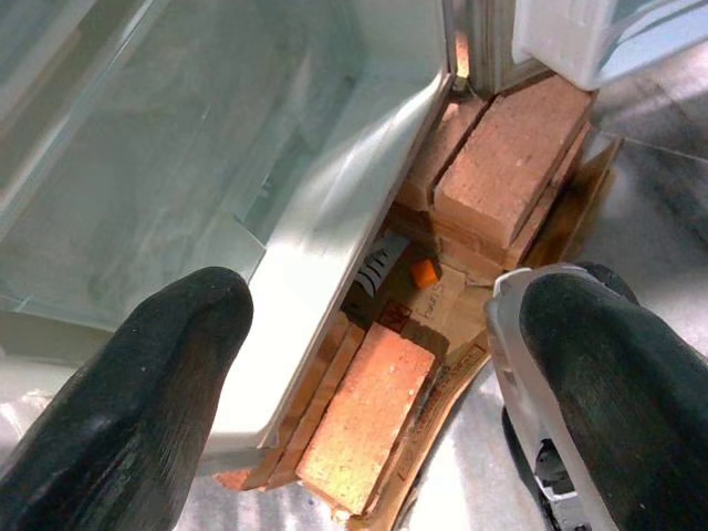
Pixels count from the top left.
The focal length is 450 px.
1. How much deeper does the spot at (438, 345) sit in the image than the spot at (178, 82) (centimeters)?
About 31.2 centimetres.
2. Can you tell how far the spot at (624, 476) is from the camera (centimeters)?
Close to 7.1 centimetres.
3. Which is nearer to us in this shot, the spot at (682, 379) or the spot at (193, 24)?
The spot at (682, 379) is nearer the lens.
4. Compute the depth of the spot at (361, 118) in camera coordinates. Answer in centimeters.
About 47.2 centimetres from the camera.
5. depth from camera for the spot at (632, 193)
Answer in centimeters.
Estimated at 63.1 centimetres.
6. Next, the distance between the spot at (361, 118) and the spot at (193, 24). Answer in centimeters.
Roughly 21.1 centimetres.
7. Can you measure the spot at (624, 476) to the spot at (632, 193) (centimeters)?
Around 67.5 centimetres.
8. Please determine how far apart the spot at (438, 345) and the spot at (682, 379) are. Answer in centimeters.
That's roughly 57.1 centimetres.
